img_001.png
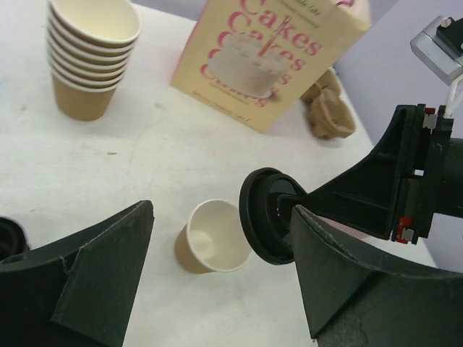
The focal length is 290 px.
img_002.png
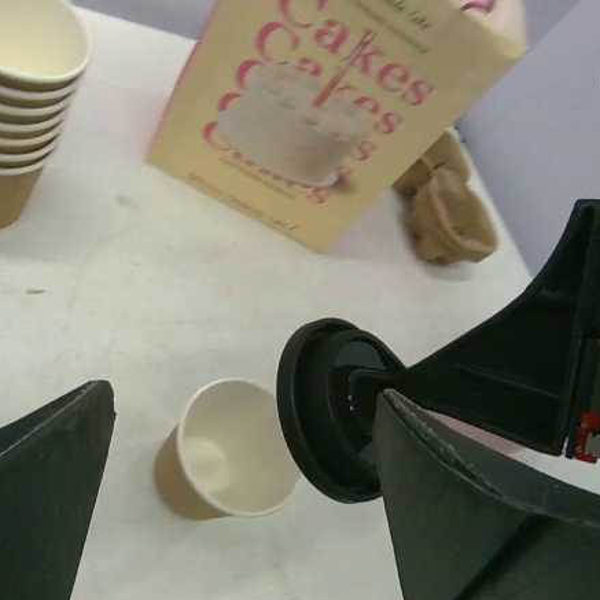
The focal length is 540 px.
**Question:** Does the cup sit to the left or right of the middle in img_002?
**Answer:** left

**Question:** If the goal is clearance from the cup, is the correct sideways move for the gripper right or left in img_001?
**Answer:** right

